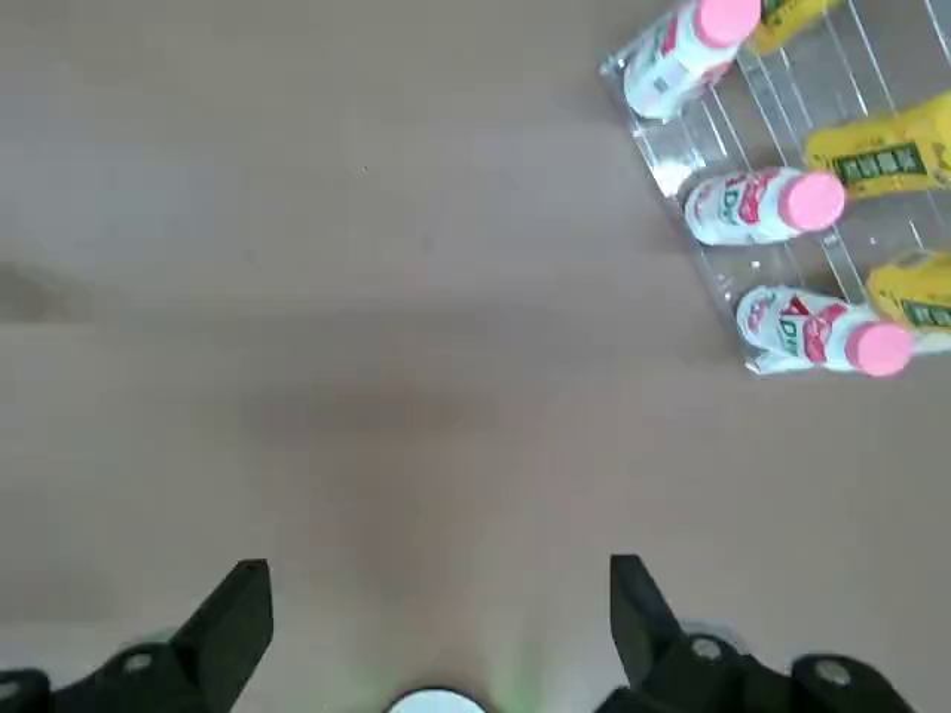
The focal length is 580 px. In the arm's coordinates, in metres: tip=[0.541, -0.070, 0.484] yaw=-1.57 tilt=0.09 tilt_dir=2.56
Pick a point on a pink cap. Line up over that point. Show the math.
Pink cap: at (813, 199)
Going straight down, the gripper lands at: (493, 324)
Error right in the picture ≈ 0.227 m
Error up in the picture ≈ 0.114 m
Picture right, in the arm's axes = (cos(yaw), sin(yaw)) = (cos(-1.57), sin(-1.57)) = (0.001, -1.000)
Picture up, in the arm's axes = (-sin(yaw), cos(yaw)) = (1.000, 0.001)
Move = error right × picture right + error up × picture up = 0.227 × (0.001, -1.000) + 0.114 × (1.000, 0.001) = (0.114, -0.227) m
New position = tip + move = (0.541, -0.070) + (0.114, -0.227) = (0.655, -0.297) m
Distance to move = √(0.114² + (-0.227)²) = 0.254 m
Lined up before moving (within 0.02 m)? 0.254 ≥ 0.02, so no
